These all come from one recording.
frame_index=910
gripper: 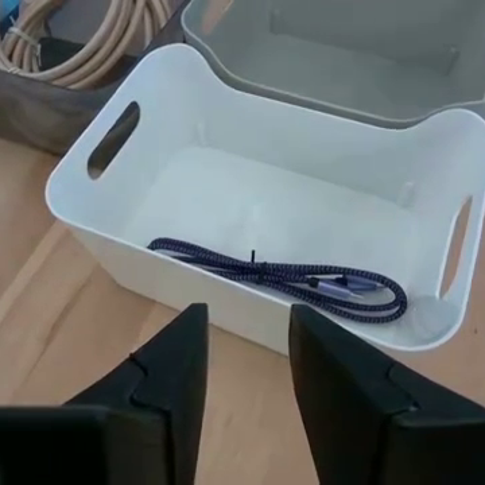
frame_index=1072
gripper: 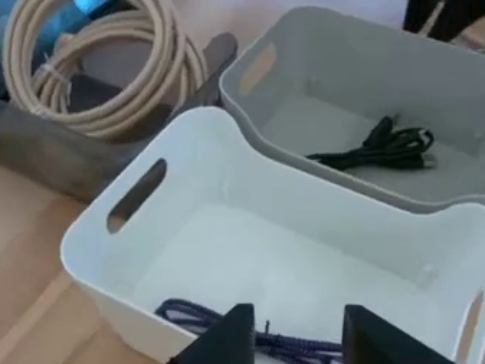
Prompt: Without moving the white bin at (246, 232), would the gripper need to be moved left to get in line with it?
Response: yes

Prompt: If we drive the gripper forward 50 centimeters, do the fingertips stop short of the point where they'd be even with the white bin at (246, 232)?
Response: no

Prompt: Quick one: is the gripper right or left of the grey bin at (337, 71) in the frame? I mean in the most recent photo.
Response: left

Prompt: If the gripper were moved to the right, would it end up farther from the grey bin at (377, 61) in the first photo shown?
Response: no

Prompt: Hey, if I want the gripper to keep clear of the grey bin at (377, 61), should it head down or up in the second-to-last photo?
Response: down

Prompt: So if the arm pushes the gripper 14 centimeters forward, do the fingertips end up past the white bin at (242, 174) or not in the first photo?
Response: no

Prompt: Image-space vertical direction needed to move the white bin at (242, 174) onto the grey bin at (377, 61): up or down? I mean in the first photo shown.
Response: up

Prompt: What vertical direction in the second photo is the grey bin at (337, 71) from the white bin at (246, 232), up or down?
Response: up

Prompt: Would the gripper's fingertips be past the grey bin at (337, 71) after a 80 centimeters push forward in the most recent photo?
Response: yes

